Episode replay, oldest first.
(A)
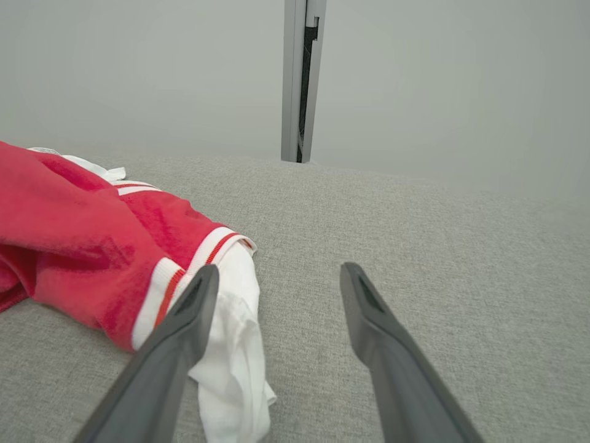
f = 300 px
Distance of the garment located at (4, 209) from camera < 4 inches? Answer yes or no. No.
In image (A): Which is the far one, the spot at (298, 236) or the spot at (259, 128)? The spot at (259, 128).
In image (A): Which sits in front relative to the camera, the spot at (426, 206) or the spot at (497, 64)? The spot at (426, 206).
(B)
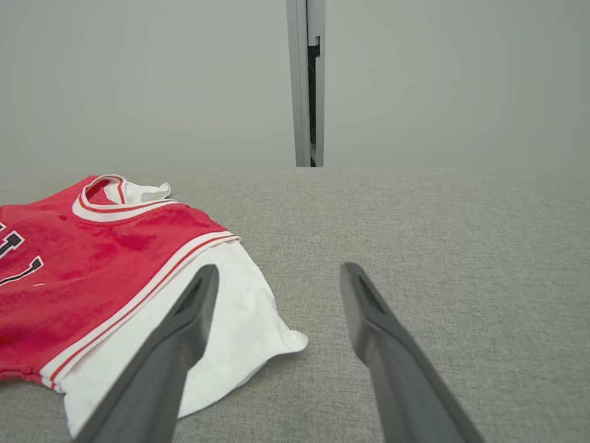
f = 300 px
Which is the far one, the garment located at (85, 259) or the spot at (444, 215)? The spot at (444, 215).
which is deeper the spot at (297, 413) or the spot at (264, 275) The spot at (264, 275).
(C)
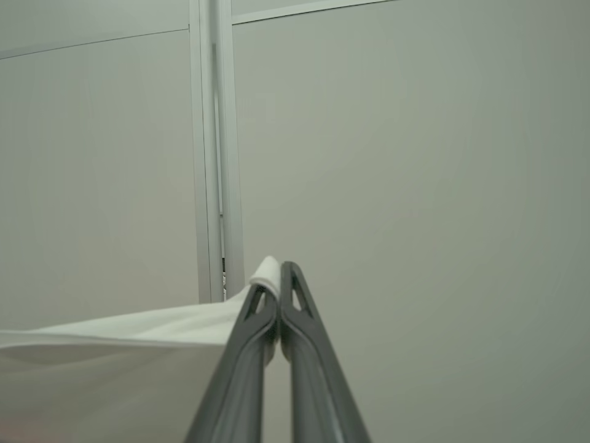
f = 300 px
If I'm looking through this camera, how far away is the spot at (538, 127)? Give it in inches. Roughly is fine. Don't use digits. Eighteen inches.
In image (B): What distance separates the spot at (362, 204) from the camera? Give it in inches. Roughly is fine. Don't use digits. Thirteen inches.
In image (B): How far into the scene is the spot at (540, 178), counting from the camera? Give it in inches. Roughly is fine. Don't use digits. Fifteen inches.
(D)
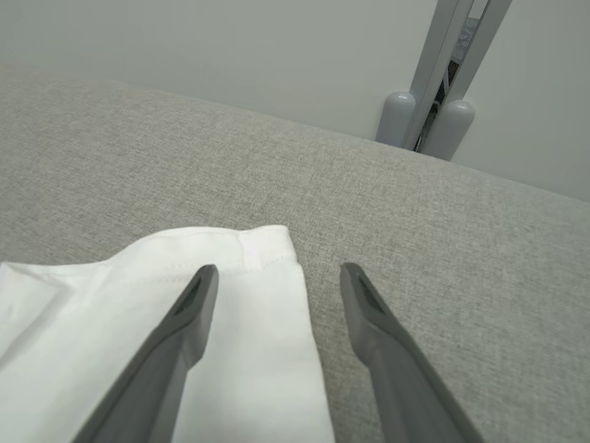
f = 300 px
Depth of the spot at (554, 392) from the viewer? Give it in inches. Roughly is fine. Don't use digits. Four inches.
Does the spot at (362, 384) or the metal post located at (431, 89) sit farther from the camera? The metal post located at (431, 89).
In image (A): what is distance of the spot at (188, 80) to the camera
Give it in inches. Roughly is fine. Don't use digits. Twenty-four inches.
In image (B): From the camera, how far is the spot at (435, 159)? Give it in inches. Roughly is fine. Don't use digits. Twenty-seven inches.
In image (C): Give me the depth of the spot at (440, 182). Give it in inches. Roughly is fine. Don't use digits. Eighteen inches.
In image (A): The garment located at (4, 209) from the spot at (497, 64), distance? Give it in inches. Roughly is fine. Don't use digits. Twenty-six inches.
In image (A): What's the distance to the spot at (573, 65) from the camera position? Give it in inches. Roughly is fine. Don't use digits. Twenty inches.
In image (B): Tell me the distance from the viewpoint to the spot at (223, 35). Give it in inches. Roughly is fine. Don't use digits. Twenty-four inches.
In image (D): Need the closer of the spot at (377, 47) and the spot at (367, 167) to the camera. The spot at (367, 167).
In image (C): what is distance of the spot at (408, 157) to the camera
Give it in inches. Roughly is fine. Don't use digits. Eighteen inches.
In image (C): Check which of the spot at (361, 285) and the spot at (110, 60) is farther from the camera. The spot at (110, 60).
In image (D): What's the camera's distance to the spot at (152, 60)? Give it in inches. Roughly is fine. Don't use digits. Twenty inches.
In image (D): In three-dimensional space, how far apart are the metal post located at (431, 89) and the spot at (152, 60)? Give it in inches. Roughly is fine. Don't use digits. Seventeen inches.
